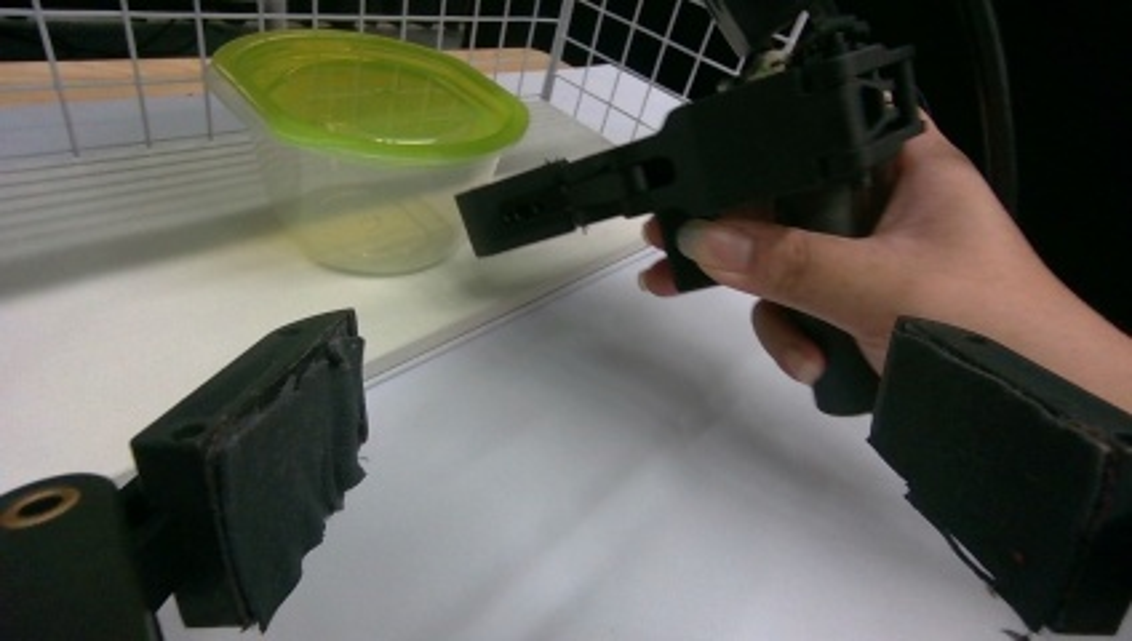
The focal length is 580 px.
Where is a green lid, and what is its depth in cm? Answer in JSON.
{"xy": [356, 94], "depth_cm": 23.6}
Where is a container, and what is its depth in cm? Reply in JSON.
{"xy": [348, 161], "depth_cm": 17.9}
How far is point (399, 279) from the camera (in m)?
0.231
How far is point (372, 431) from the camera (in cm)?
19.1
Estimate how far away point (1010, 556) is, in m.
0.071
